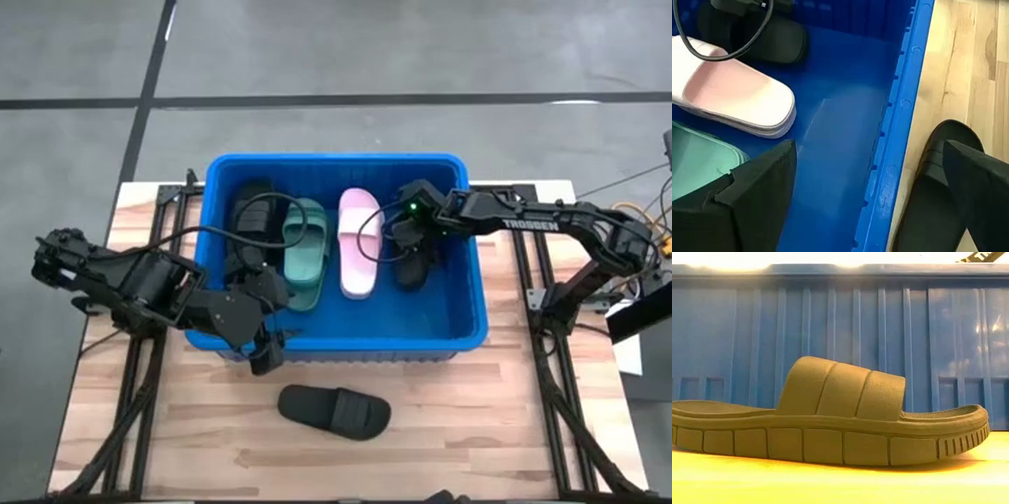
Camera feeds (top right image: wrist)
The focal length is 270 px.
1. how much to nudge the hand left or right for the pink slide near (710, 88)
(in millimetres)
Estimate: 209 mm left.
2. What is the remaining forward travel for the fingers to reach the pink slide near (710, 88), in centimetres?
Looks like 28.2 cm.
